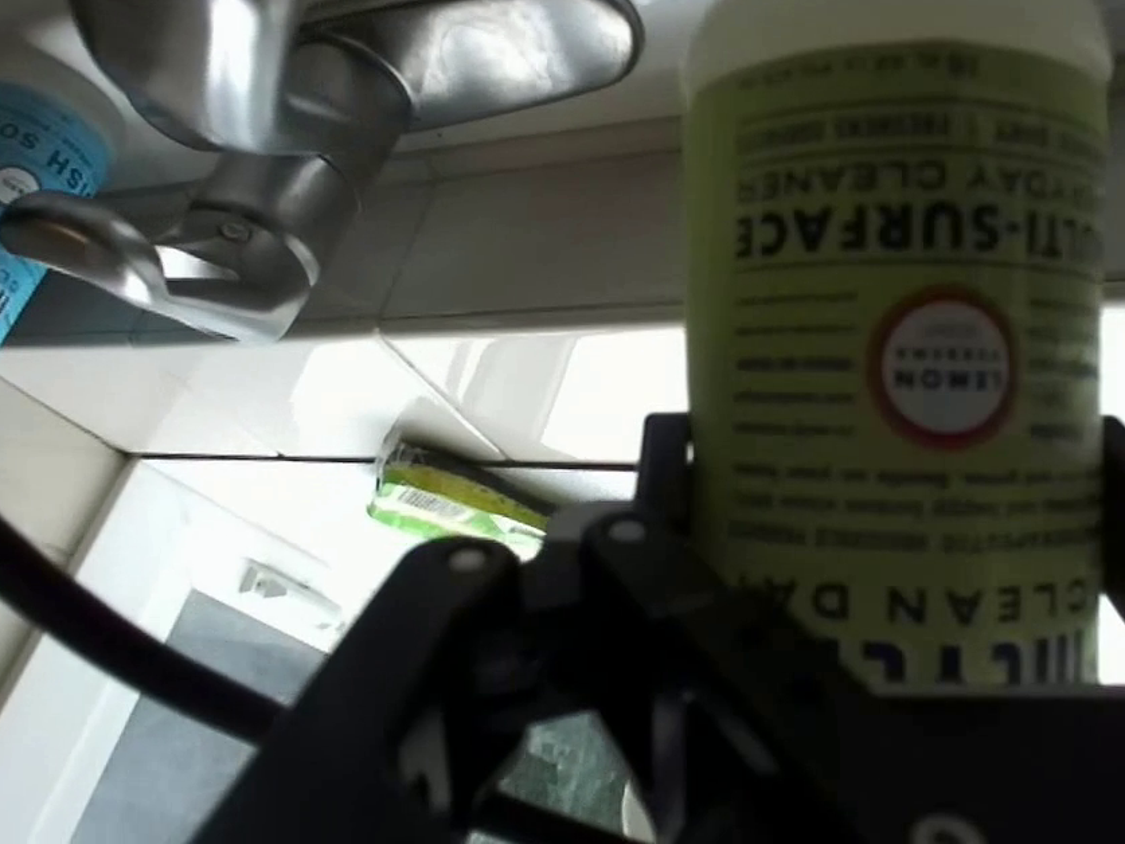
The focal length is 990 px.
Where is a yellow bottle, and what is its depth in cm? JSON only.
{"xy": [903, 266], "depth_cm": 13.0}
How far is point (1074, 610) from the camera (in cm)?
13.3
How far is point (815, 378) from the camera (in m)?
0.133
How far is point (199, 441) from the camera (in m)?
0.556
